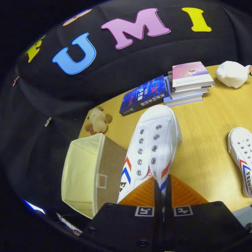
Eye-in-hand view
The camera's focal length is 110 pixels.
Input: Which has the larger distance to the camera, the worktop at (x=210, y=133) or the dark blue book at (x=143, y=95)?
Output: My answer is the dark blue book.
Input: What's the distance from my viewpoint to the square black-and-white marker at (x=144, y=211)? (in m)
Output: Around 0.060 meters.
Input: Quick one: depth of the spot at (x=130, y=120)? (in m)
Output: It's 0.548 meters away.
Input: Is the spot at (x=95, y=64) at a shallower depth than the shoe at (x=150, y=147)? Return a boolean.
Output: False
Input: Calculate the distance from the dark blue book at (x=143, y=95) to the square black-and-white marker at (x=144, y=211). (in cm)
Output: 51.8 centimeters or so.
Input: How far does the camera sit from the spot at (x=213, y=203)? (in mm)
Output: Roughly 46 millimeters.
